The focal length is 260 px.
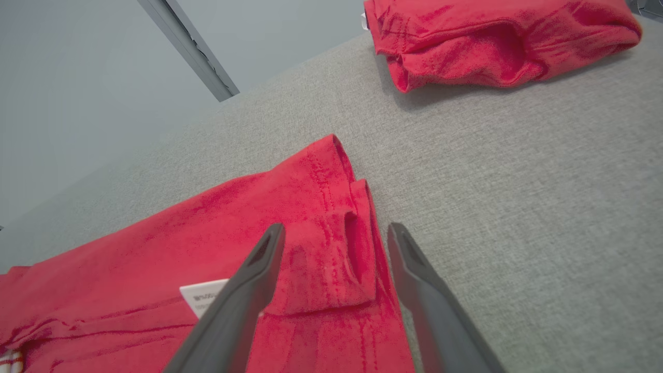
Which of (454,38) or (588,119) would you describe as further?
(454,38)

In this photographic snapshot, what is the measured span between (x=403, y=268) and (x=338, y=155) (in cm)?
8.6

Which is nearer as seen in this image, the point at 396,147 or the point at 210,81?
the point at 396,147

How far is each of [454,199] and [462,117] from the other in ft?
0.203

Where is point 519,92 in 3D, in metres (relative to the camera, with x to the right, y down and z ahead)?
(0.116, -0.070, 0.154)

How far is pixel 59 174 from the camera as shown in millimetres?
728

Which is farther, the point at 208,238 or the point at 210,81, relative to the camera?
the point at 210,81

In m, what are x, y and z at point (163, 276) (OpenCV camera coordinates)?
(-0.102, 0.043, 0.153)

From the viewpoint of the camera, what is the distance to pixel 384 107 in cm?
18.9

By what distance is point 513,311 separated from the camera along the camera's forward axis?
0.097 meters

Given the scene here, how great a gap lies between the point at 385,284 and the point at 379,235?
2.4 cm

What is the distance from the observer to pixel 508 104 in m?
0.152

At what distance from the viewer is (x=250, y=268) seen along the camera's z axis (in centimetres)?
8.1

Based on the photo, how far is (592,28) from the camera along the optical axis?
5.25 inches

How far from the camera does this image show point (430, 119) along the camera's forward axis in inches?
6.52

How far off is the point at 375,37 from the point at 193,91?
0.606 meters

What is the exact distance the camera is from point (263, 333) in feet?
0.394

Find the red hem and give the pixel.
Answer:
(336, 248)
